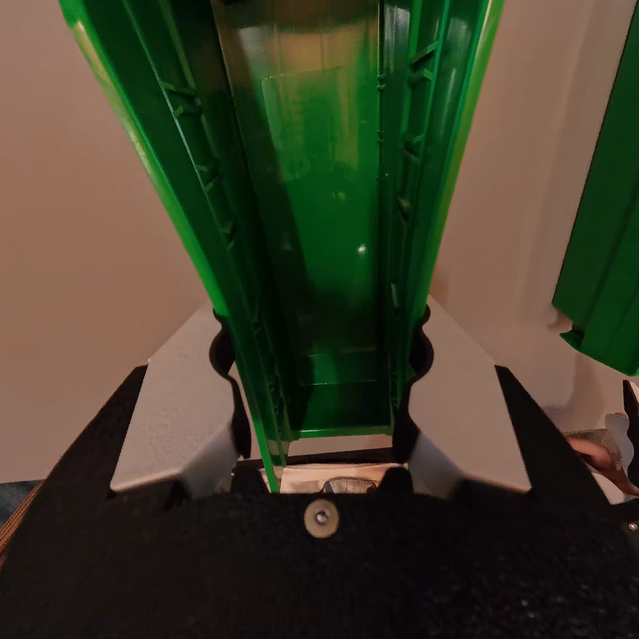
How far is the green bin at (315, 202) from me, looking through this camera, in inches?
around 6.7 in
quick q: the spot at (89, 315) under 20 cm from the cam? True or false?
false
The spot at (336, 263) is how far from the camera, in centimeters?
around 19.1 cm
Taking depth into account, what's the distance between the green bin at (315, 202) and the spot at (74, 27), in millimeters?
around 116 mm
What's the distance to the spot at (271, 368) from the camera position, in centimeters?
around 16.9 cm
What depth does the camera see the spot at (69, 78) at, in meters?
around 0.199 m
